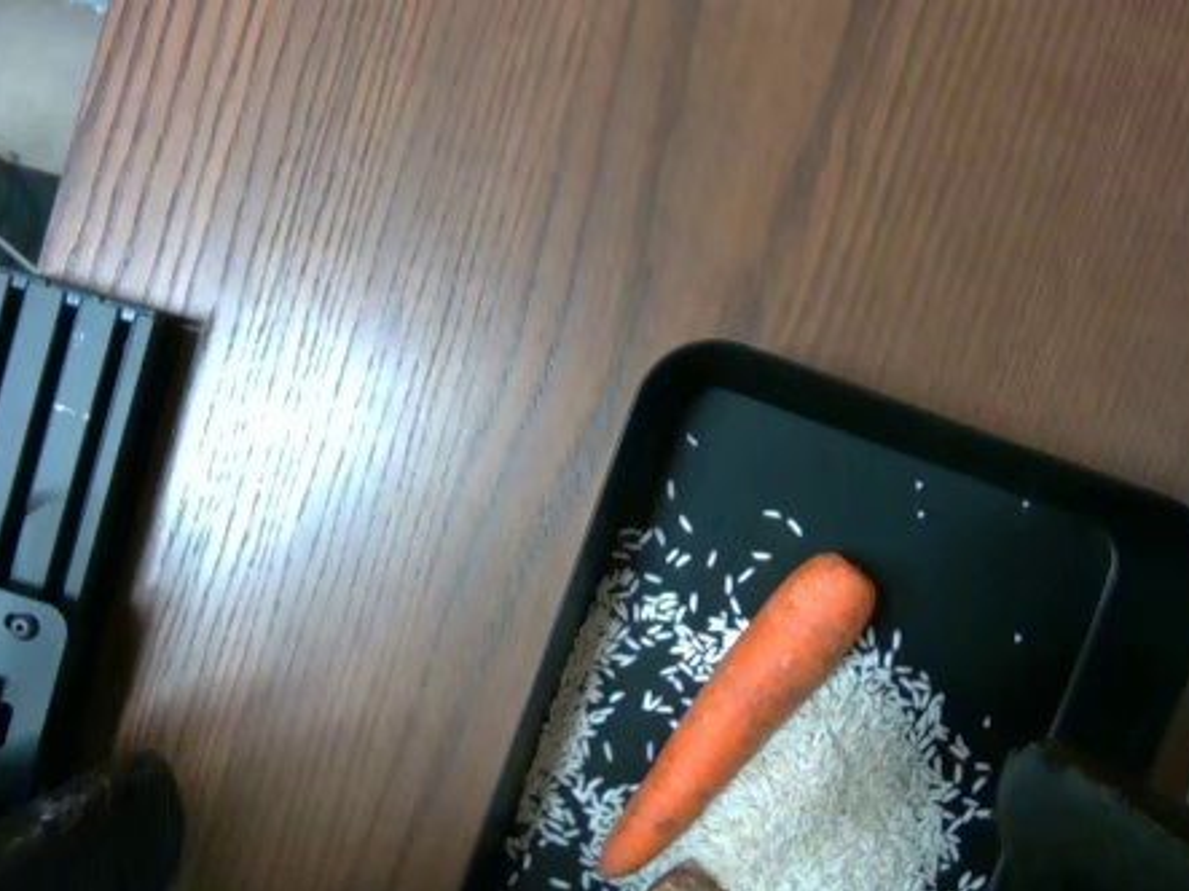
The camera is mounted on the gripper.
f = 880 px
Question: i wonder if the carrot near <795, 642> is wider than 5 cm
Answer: no

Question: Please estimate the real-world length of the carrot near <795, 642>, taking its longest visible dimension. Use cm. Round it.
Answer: 14

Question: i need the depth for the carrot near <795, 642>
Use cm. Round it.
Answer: 28

